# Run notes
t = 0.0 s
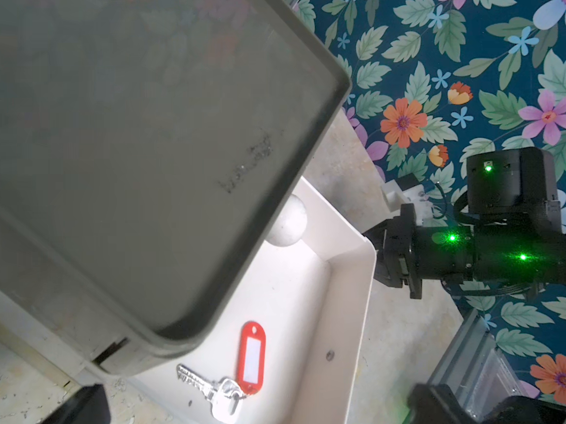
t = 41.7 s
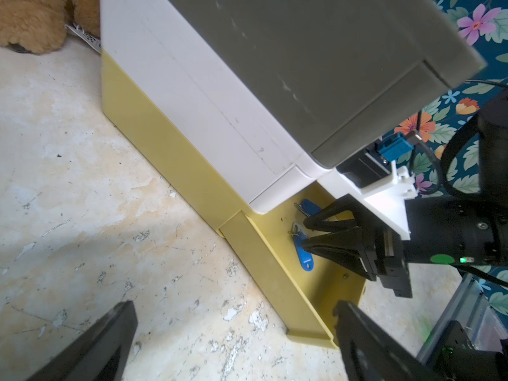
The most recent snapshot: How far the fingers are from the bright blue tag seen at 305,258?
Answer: The bright blue tag seen at 305,258 sits 19.8 cm from the gripper's fingertips.
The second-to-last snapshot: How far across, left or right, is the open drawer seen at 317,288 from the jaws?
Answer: The left/right gap between the gripper fingers and the open drawer seen at 317,288 measures 5.1 cm right.
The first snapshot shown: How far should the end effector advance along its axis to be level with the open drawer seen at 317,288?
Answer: Counting only the direction the gripper points, the open drawer seen at 317,288 is ahead of the jaw tips by 18.6 cm.
